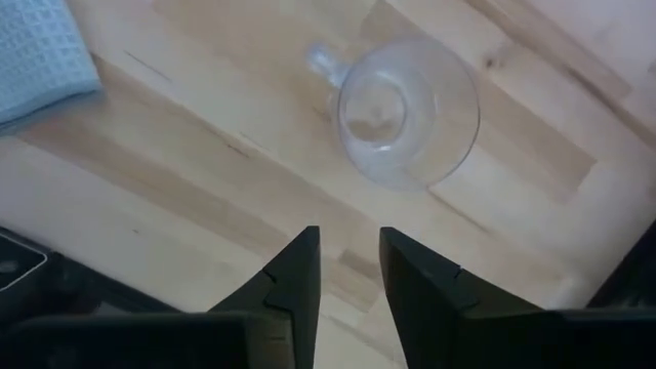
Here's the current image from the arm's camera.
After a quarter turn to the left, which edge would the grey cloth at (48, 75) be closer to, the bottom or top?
bottom

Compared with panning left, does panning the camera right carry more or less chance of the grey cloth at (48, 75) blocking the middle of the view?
less

